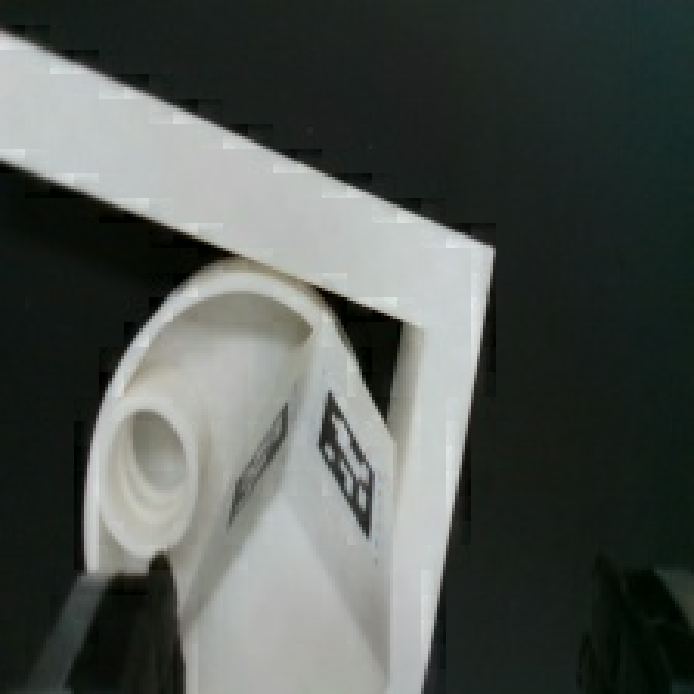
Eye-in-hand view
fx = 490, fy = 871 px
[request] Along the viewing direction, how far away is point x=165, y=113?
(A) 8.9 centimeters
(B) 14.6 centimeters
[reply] B
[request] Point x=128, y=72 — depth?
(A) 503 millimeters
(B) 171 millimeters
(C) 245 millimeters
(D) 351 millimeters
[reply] B
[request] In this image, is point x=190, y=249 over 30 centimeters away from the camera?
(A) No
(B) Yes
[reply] A
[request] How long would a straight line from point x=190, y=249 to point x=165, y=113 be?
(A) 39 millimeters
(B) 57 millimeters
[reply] A
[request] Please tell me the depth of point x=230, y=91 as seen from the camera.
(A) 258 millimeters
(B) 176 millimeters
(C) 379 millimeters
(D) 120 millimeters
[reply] B
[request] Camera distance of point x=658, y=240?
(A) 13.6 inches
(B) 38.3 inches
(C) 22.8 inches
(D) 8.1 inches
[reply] D
